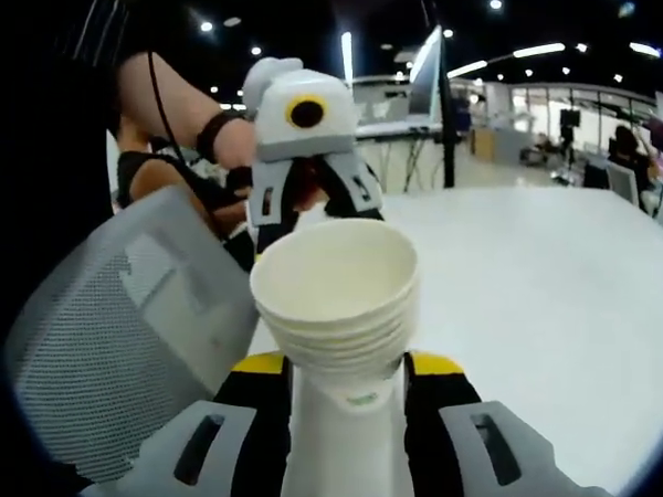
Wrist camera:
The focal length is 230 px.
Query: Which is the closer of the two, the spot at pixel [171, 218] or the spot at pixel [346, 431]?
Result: the spot at pixel [346, 431]
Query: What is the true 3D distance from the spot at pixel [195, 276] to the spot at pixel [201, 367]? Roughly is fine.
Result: 9 cm
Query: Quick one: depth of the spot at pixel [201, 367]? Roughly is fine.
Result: 17 cm
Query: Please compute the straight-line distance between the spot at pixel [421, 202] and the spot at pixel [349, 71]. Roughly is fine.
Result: 572 cm
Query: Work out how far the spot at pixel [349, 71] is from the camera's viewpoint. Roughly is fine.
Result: 440 cm
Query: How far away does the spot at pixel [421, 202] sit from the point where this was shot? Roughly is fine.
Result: 44 cm
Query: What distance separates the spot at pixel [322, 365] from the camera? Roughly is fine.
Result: 8 cm
